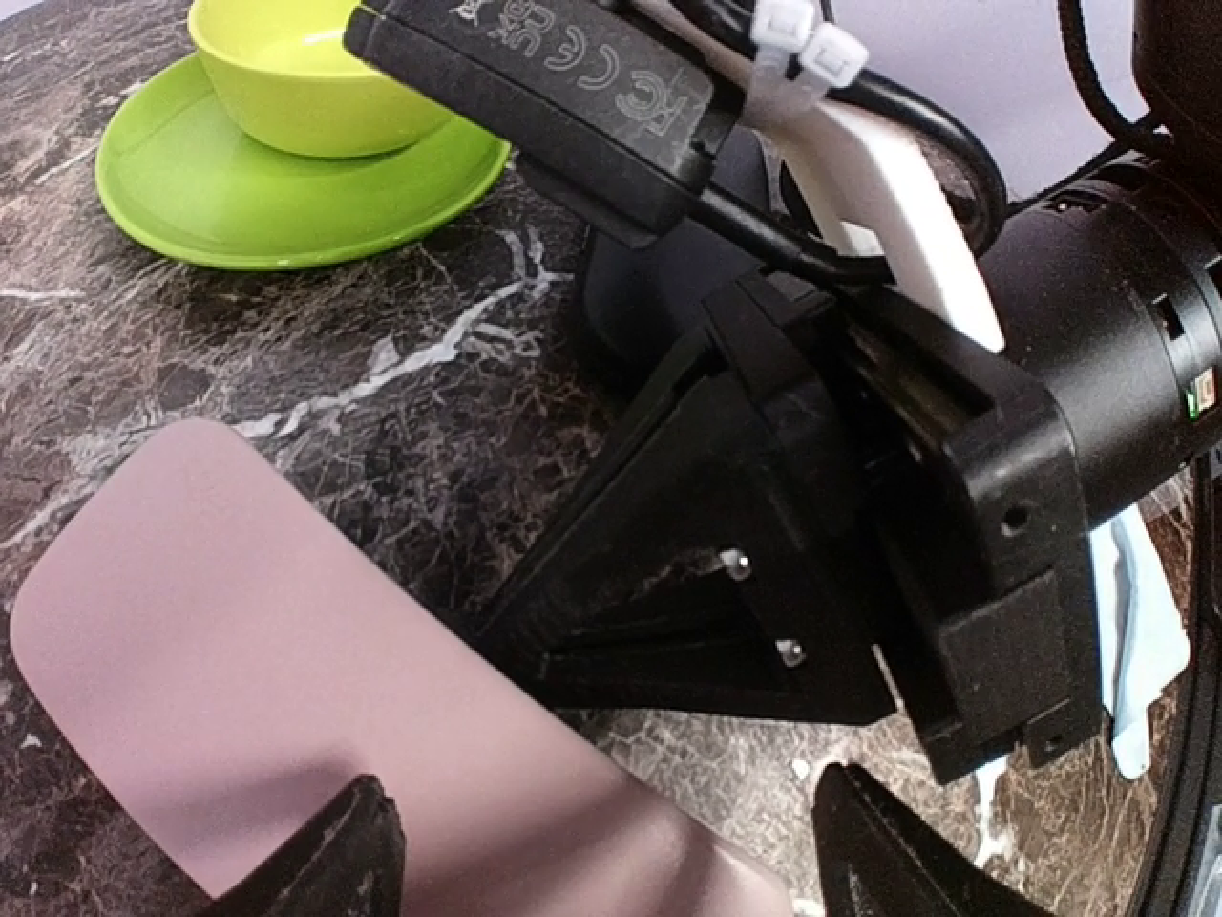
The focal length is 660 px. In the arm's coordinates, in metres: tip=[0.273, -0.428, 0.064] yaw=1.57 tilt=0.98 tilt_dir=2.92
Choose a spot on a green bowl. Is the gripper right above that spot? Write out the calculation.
Green bowl: pixel (294, 90)
Going straight down, the gripper lands at: (598, 808)
Gap right in the picture: about -0.091 m
Gap up in the picture: about 0.170 m
Picture right, in the arm's axes = (cos(yaw), sin(yaw)) = (cos(1.57), sin(1.57)) = (0.001, 1.000)
Picture up, in the arm's axes = (-sin(yaw), cos(yaw)) = (-1.000, 0.001)
Move = gap right * picture right + gap up * picture up = -0.091 * (0.001, 1.000) + 0.170 * (-1.000, 0.001) = (-0.170, -0.091) m
New position = tip + move = (0.273, -0.428) + (-0.170, -0.091) = (0.103, -0.519) m
Distance to move = sqrt((-0.170)^2 + (-0.091)^2) = 0.193 m
Lined up (within 0.02 m)? 0.193 >= 0.02, so no
